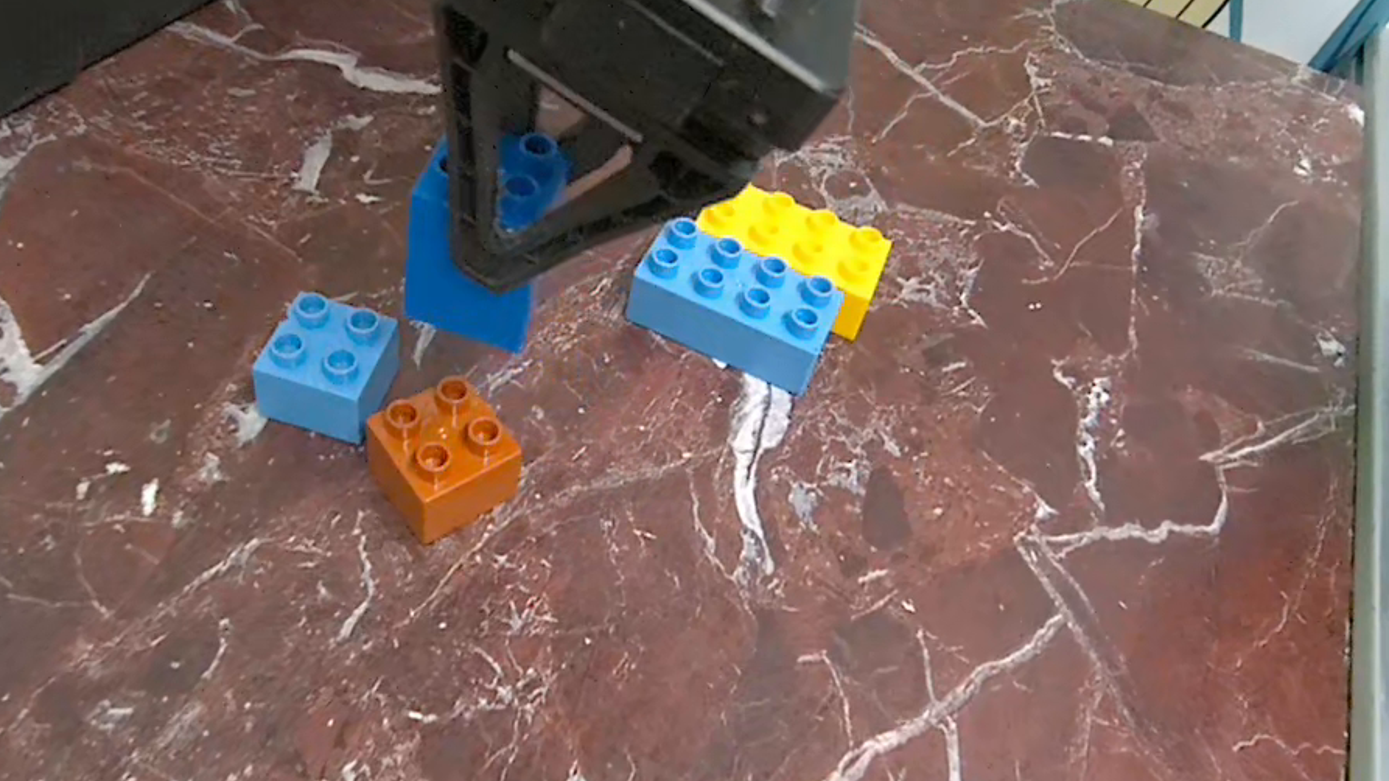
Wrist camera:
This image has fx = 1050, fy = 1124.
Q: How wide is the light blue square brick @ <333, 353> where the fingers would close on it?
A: about 3.7 cm
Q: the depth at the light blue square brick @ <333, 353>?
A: about 29.9 cm
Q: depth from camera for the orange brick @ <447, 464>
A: about 27.8 cm
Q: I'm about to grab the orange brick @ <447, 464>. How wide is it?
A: about 3.6 cm
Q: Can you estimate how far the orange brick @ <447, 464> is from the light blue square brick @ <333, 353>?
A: about 4.9 cm
